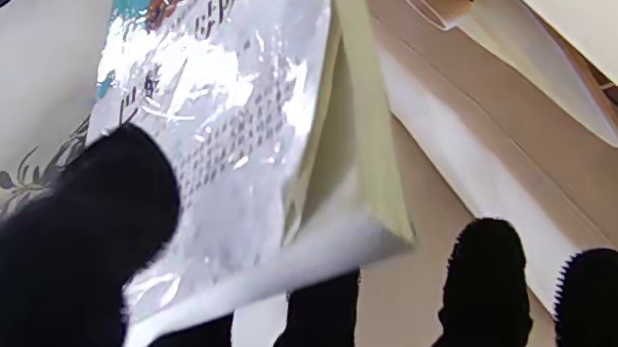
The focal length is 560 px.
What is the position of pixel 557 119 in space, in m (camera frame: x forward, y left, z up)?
(0.537, -0.238, 0.053)

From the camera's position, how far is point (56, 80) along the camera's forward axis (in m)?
0.84

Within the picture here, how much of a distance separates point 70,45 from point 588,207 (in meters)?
0.77

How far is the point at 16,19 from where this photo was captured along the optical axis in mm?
931

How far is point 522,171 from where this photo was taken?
0.51 metres

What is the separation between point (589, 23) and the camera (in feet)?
1.60

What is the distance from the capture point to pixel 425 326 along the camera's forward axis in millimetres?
490

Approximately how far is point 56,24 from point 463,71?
2.183 feet

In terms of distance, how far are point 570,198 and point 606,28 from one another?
14.7cm

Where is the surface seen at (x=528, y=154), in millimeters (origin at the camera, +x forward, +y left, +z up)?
(522, -204, 19)

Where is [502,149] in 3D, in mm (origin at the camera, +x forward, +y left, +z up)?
(532, -184, 23)

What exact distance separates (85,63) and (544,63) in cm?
64.6

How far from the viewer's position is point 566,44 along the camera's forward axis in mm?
550

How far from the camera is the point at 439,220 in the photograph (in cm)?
53.3

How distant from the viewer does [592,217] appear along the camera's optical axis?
0.47m

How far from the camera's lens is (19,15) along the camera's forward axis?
0.93 metres

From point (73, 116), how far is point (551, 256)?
25.71 inches

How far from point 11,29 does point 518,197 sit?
2.778 feet
